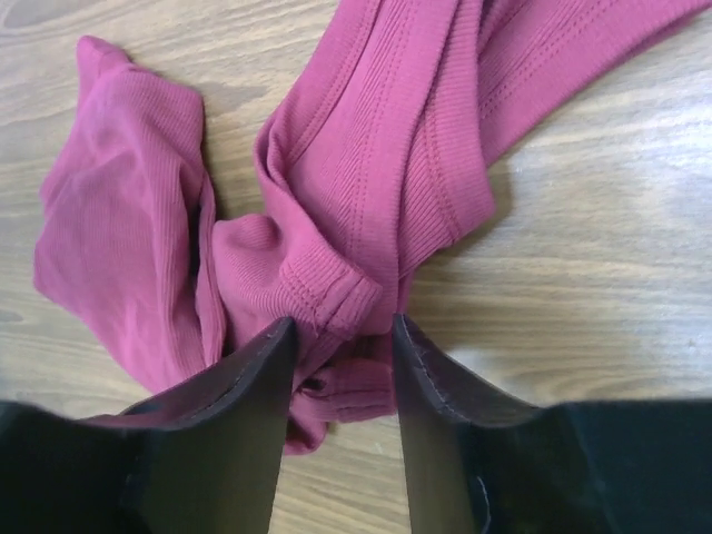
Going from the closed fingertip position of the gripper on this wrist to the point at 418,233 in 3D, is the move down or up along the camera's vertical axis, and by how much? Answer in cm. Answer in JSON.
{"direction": "up", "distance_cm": 3.2}

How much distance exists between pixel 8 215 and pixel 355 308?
0.337 metres

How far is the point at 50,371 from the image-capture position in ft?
1.121

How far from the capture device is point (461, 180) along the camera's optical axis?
14.3 cm

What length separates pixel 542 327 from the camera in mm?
164

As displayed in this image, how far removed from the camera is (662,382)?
14.8cm

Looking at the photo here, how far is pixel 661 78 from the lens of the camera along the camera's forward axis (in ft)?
0.444

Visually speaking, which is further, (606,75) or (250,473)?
(606,75)

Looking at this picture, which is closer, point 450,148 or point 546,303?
point 450,148

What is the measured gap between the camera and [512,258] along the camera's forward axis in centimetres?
16.5

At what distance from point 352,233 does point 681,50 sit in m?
0.116

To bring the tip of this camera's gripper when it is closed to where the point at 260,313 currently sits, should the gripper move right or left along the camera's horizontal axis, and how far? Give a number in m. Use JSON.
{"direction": "left", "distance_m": 0.030}

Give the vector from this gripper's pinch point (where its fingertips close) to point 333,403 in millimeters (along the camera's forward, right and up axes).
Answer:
(7, -4, -28)

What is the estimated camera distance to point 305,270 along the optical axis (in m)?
0.146

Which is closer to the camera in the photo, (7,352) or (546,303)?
(546,303)

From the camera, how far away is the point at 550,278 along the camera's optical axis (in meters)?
0.160

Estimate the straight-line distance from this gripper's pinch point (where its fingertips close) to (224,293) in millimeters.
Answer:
58

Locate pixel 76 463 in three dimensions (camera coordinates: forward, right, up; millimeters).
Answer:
(40, -26, -18)

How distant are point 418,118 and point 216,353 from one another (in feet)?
0.403

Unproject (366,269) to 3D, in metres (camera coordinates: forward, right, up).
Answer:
(0.154, 0.003, 0.000)

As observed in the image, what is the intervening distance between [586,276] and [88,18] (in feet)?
0.991

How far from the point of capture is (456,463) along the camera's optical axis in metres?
0.052

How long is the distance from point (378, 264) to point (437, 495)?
9.4 cm

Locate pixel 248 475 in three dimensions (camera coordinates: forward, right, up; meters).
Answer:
(0.085, -0.021, -0.040)

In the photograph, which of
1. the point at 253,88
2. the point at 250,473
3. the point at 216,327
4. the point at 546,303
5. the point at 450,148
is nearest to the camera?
the point at 250,473

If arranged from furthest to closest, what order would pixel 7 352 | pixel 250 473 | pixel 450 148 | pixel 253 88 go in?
pixel 7 352 → pixel 253 88 → pixel 450 148 → pixel 250 473

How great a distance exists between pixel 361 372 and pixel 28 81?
31.2cm
